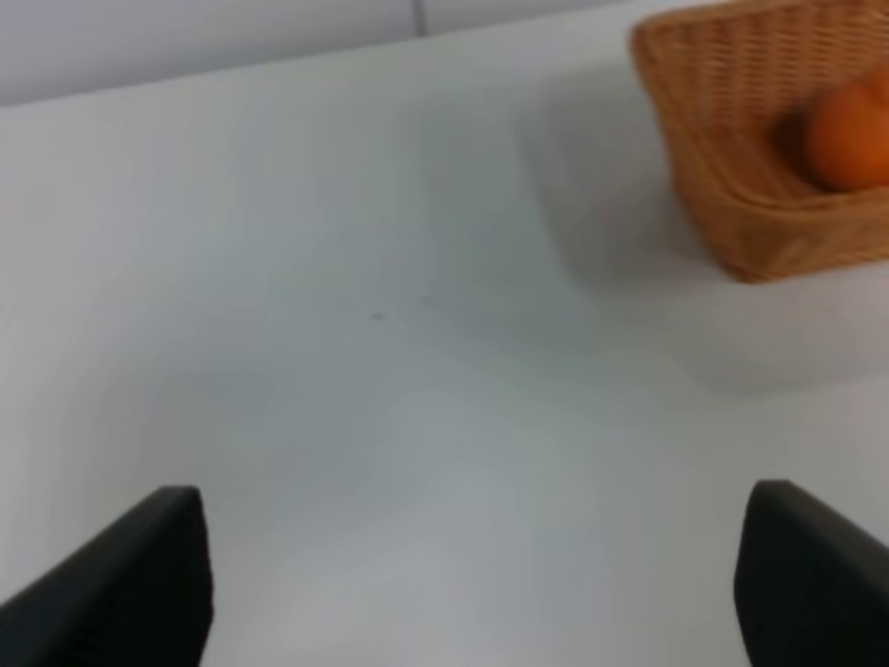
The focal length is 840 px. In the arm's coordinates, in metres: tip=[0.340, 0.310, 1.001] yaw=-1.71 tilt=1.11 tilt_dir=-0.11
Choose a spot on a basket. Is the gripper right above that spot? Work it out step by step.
Basket: pixel (721, 182)
Going straight down, the gripper lands: below the image
Gap right in the image ~ 0.126 m
Gap up in the image ~ 0.282 m
Image right, in the arm's axes = (cos(yaw), sin(yaw)) = (cos(-1.71), sin(-1.71)) = (-0.139, -0.990)
Image up, in the arm's axes = (-sin(yaw), cos(yaw)) = (0.990, -0.139)
Move = gap right * image right + gap up * image up = 0.126 * (-0.139, -0.990) + 0.282 * (0.990, -0.139) = (0.262, -0.164) m
Target = tip + move = (0.340, 0.310) + (0.262, -0.164) = (0.602, 0.146) m
Distance to move = sqrt(0.262**2 + (-0.164)**2) = 0.309 m
Lined up (within 0.02 m)? 0.309 >= 0.02, so no
